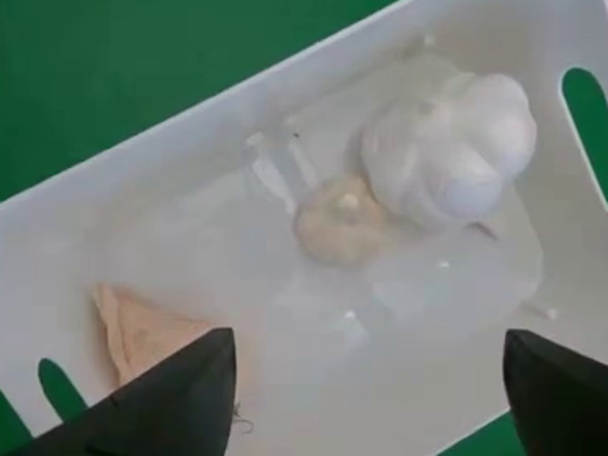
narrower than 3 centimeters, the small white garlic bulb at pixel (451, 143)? no
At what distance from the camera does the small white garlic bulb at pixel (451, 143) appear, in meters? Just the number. 0.177
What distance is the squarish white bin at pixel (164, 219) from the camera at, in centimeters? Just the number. 21.0
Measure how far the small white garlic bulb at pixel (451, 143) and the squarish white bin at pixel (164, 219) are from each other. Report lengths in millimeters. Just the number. 113
